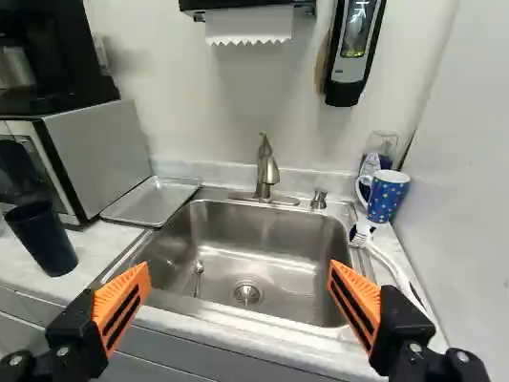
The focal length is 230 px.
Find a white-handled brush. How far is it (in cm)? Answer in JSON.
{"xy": [387, 260], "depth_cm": 54.1}
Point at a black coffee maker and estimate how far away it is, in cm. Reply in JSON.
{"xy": [23, 33], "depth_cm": 51.7}
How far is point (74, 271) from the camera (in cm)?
54.9
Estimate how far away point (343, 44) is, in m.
0.53
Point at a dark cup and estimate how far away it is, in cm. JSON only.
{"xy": [41, 240], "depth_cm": 46.8}
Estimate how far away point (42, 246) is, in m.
0.47
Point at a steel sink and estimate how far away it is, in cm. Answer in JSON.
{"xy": [252, 250], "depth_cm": 84.4}
